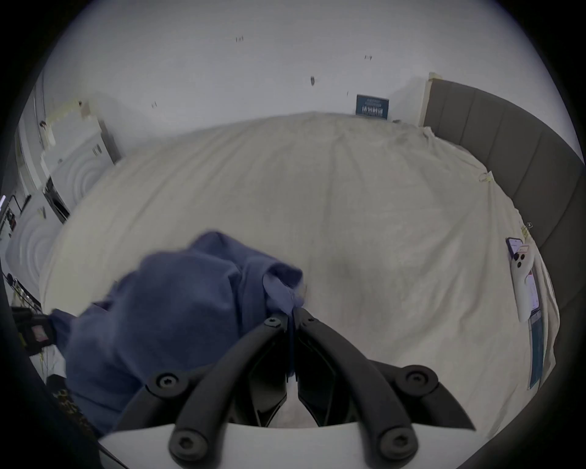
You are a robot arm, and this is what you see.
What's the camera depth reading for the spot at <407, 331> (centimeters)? roughly 13.4 centimeters
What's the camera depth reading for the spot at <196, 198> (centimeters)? roughly 29.0 centimeters
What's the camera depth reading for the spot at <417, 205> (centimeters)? roughly 23.7 centimeters
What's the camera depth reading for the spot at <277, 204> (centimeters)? roughly 26.1 centimeters
